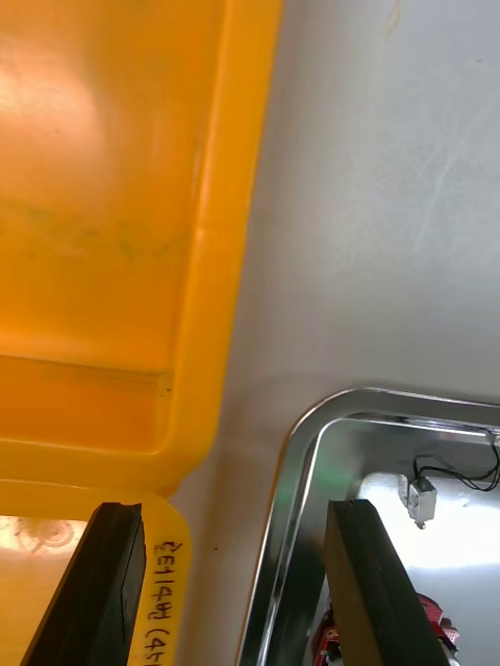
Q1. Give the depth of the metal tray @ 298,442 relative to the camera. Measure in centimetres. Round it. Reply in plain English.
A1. The distance between the lens and the metal tray @ 298,442 is 19 cm.

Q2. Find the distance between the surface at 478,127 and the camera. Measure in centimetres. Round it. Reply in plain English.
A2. The camera sees the surface at 478,127 at a depth of 20 cm.

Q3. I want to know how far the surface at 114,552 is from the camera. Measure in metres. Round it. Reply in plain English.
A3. The surface at 114,552 has a depth from the camera of 0.09 m.

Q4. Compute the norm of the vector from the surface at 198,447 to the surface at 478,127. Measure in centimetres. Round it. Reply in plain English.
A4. The surface at 478,127 lies at a distance from the surface at 198,447 of about 20 cm.

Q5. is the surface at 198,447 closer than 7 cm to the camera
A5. no

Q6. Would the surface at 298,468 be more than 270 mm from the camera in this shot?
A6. no

